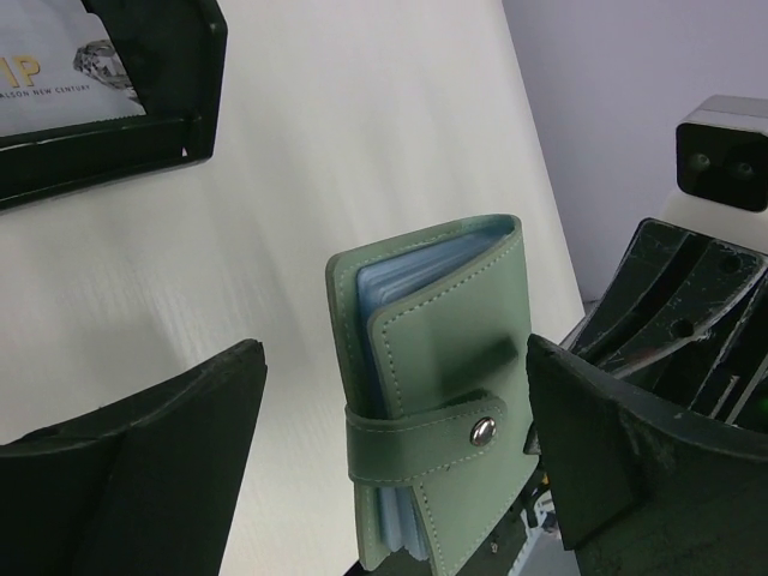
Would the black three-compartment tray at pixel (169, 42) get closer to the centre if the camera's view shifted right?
no

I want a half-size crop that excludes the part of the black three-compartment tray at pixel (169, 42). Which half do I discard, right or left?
left

